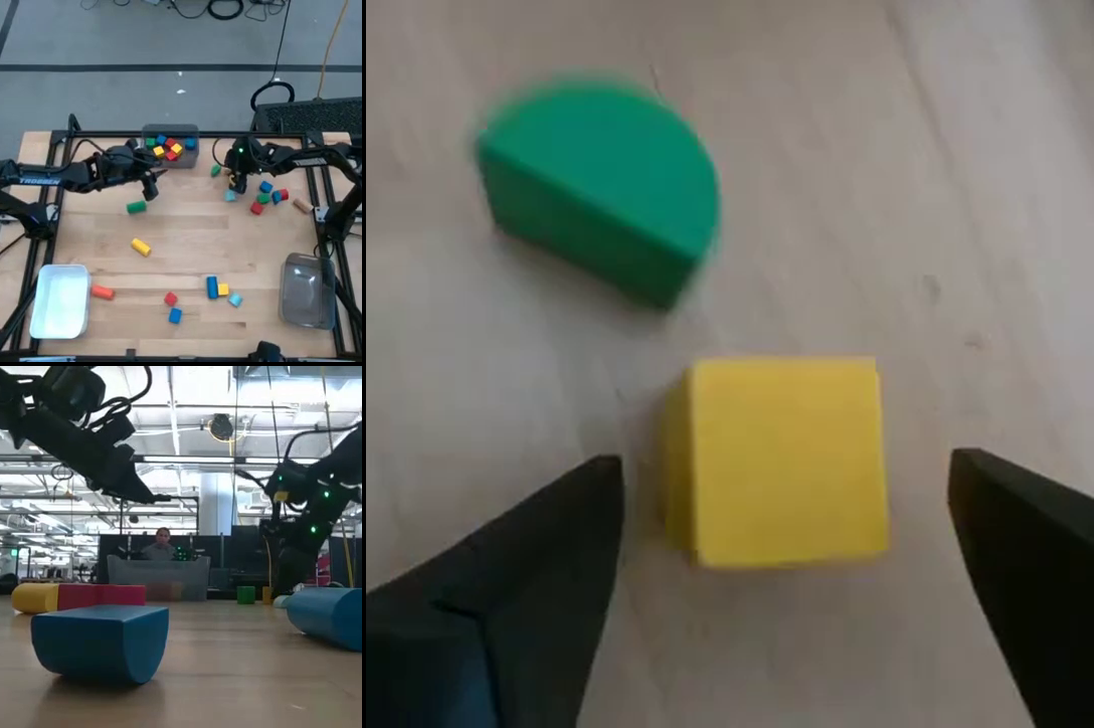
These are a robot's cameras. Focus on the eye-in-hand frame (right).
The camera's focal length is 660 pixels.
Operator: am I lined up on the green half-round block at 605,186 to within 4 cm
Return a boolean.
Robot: False
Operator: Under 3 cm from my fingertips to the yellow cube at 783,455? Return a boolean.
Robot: True
